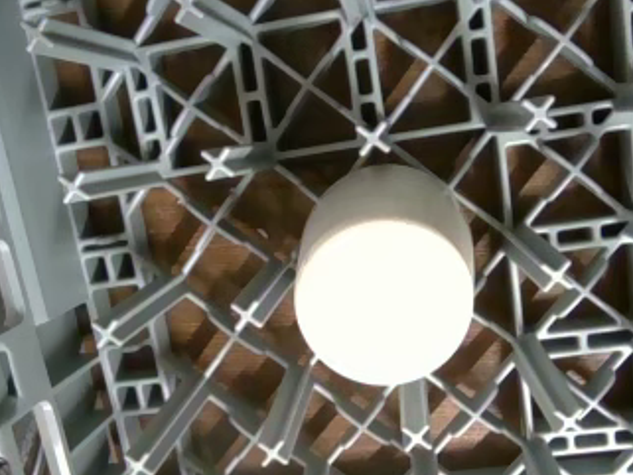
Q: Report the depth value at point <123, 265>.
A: About 12.4 in from the camera.
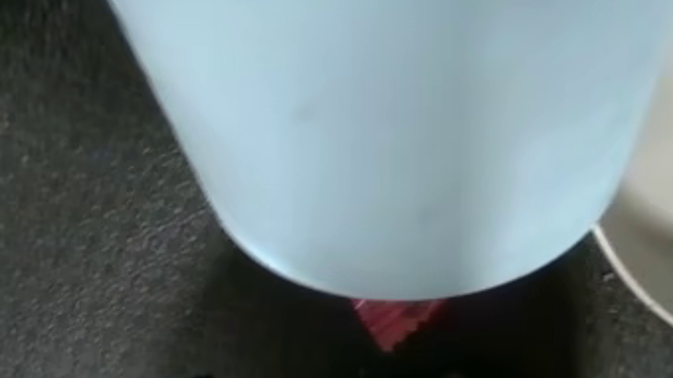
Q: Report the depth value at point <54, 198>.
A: About 4.6 in from the camera.
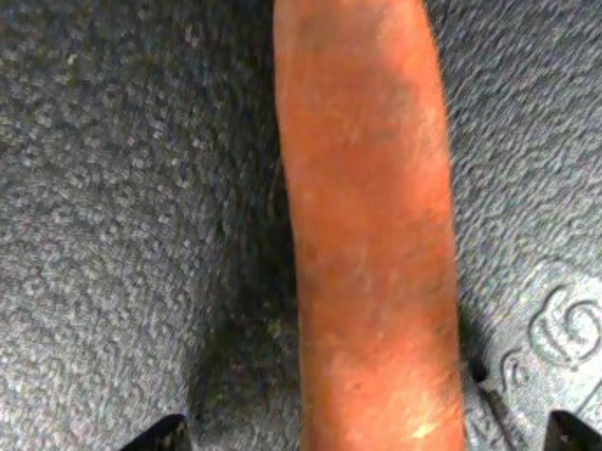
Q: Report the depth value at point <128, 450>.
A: About 3.2 in from the camera.
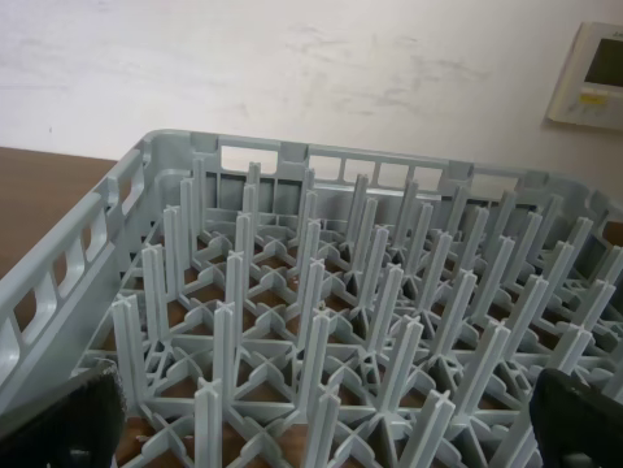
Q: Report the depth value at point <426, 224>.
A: About 16.9 in from the camera.
